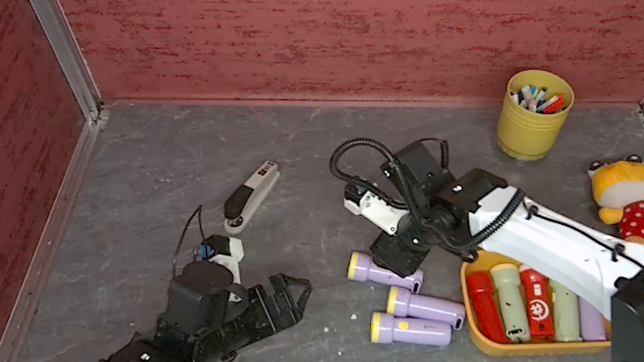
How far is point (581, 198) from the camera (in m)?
1.095
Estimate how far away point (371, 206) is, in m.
0.829
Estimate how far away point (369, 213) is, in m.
0.827
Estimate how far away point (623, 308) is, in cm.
48.1
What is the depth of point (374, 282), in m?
0.961
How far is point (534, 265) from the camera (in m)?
0.590
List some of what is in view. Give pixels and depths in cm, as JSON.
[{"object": "grey white stapler", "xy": [263, 181], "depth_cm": 106.7}, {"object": "yellow-green pen cup", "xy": [534, 109], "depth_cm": 105.0}]
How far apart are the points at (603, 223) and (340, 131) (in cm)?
52.3
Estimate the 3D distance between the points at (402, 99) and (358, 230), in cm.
35.0
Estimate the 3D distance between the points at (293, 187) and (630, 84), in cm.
73.3
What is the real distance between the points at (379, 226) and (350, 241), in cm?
22.9
